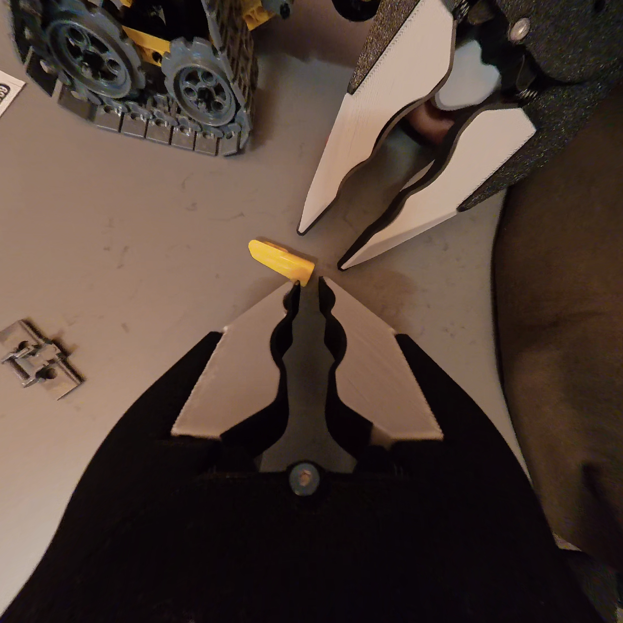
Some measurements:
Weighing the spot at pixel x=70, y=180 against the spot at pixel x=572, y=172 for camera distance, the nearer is the spot at pixel x=70, y=180.
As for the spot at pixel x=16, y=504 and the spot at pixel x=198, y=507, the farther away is the spot at pixel x=16, y=504.
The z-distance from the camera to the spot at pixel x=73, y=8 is 10.5 cm.
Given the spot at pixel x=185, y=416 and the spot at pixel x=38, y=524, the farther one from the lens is the spot at pixel x=38, y=524.
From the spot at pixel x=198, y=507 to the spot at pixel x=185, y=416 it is 2.4 cm.
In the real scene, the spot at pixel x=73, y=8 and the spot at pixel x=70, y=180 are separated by 6.7 cm, point to point.
